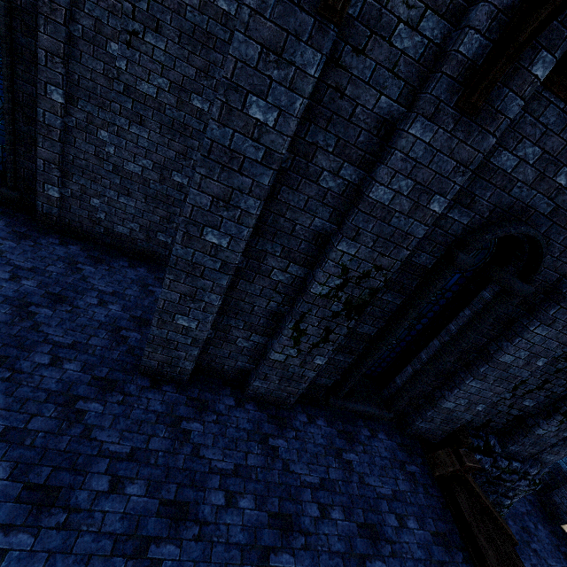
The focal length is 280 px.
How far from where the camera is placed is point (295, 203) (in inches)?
144

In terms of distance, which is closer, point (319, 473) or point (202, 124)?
point (319, 473)

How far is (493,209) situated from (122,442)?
601cm

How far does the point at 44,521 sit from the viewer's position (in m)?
3.07

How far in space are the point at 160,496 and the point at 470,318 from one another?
5379mm

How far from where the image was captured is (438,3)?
2684mm

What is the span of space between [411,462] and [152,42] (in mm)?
9396

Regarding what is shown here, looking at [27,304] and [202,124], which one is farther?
[202,124]

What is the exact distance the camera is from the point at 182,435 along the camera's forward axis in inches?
171

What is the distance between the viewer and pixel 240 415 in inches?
199

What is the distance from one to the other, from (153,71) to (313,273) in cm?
482

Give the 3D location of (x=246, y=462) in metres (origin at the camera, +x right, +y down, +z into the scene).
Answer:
(-0.58, 2.81, 4.46)

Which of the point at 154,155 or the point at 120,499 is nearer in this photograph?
the point at 120,499

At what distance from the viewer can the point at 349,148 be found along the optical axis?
3336mm

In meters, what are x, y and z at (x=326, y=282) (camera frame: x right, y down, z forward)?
(0.61, -0.02, 4.00)

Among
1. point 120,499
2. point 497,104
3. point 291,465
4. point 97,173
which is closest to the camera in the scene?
point 497,104

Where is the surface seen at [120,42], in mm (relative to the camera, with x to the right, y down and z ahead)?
(-2854, -4222, 4977)

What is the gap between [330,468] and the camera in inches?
196

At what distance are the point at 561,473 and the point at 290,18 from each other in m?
16.5

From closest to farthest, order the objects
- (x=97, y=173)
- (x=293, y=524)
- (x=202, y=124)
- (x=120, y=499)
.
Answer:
(x=120, y=499), (x=293, y=524), (x=202, y=124), (x=97, y=173)

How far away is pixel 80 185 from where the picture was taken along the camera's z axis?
6.23m

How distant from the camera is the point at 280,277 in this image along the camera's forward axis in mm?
4266

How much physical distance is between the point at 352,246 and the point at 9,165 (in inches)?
291
